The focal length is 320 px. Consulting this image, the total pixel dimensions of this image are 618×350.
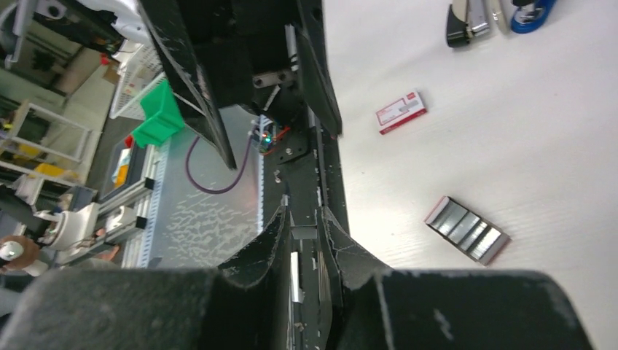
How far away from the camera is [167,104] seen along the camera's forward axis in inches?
31.15

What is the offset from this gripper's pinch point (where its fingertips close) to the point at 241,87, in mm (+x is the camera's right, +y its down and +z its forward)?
(-48, -83, 88)

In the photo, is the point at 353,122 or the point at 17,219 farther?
the point at 17,219

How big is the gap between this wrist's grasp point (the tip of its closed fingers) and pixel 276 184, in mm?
392

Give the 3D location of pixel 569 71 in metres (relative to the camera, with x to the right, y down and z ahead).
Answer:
(0.282, -0.113, 0.336)

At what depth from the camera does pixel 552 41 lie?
0.36m

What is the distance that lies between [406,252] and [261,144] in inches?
12.96

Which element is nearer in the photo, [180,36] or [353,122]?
[180,36]

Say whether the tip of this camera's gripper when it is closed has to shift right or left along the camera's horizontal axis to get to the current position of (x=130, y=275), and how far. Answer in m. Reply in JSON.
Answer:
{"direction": "left", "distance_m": 0.018}

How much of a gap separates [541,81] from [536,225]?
0.17 meters

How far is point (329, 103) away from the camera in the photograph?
203 mm

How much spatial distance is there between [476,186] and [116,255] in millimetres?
851

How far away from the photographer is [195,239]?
62.2 cm

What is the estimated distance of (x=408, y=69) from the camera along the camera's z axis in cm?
46.6

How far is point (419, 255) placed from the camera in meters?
0.36

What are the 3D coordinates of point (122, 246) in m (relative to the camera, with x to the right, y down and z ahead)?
(-0.482, 0.184, 0.813)

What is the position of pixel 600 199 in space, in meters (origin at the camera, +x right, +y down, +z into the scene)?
(0.265, 0.021, 0.283)

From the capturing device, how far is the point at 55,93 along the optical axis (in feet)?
14.71

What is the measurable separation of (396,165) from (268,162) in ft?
0.79

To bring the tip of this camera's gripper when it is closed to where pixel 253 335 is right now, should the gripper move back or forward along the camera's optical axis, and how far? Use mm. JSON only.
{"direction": "back", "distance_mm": 91}

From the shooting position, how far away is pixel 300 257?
45.7cm

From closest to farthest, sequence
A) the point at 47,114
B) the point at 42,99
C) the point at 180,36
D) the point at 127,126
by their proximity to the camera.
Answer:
the point at 180,36
the point at 127,126
the point at 47,114
the point at 42,99

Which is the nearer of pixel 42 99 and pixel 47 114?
pixel 47 114

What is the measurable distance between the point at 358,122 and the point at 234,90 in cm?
28.4

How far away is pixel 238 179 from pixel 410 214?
1.131 feet

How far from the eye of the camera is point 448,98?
1.344 ft

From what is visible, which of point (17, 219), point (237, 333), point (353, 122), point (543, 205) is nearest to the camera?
point (237, 333)
